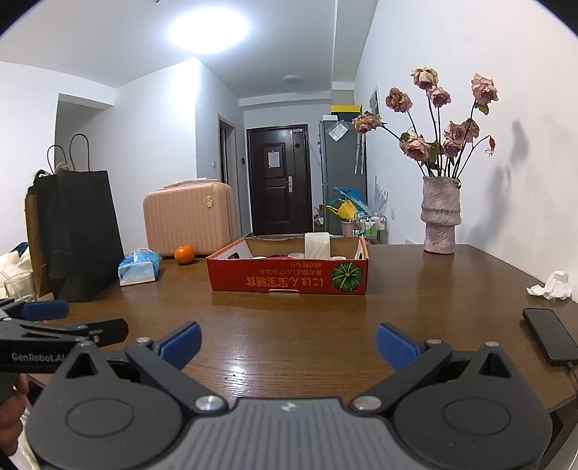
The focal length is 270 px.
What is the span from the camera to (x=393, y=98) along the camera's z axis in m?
0.571

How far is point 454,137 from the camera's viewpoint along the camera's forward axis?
1.797 ft

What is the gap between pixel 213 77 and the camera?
9.841 feet

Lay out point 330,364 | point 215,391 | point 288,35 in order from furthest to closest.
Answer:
point 288,35, point 330,364, point 215,391

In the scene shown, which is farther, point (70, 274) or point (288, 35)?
point (288, 35)

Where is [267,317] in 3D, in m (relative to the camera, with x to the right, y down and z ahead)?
(-0.038, 0.092, 0.427)

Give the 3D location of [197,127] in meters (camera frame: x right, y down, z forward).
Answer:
(-1.087, -1.563, 2.733)

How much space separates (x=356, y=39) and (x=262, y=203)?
135.70 inches

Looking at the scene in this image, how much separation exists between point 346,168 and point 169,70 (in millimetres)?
2580

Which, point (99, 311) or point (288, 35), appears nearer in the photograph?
point (99, 311)

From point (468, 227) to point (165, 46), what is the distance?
3.232 meters

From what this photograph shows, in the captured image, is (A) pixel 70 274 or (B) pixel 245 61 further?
(B) pixel 245 61

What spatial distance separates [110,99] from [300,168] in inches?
137.02

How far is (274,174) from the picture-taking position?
4.830 m

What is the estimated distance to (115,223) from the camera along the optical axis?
2.198ft

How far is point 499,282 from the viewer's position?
1.572 ft

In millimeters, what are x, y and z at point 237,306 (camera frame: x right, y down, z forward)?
(-96, 81, 474)

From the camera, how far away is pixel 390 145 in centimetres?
192.6

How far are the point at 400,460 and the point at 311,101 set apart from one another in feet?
16.856

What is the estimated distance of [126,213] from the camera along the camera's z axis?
9.805 ft

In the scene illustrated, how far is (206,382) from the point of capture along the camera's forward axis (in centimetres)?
27.4

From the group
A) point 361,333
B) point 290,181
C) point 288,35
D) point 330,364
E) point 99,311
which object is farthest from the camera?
point 290,181

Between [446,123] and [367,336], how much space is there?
106.0 cm
